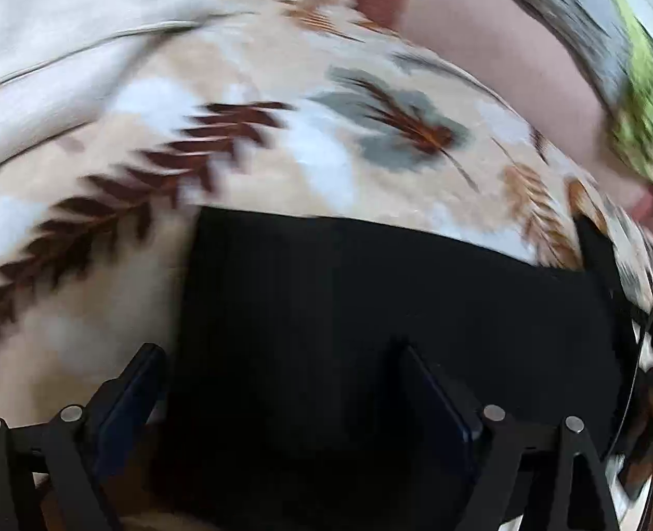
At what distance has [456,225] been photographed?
0.202 metres

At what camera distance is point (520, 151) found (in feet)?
1.025

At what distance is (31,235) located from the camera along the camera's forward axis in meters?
0.091

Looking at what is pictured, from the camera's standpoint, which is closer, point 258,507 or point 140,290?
point 258,507

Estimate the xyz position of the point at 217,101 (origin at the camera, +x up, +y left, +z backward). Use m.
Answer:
(0.104, 0.066, -0.174)

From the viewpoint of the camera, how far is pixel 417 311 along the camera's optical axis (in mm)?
136

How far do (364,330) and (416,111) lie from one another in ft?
0.704

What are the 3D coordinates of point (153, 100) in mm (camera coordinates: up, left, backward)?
(90, 91, -138)

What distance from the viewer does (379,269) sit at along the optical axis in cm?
14.0

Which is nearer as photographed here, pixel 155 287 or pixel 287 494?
pixel 287 494

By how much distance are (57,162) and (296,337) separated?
13.9 cm

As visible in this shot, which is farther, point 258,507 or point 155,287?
point 155,287

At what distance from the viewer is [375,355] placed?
12.1 cm

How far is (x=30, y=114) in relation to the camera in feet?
0.288

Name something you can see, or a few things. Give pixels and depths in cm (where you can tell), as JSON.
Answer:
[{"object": "black pants", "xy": [377, 312], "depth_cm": 13.0}, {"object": "leaf-patterned bedspread", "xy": [246, 152], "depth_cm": 14.9}, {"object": "cream blanket", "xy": [38, 38]}]

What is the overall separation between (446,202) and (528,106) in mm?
416

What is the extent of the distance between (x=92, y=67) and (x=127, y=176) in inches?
2.46

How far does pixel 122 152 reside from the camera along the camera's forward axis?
4.88 inches
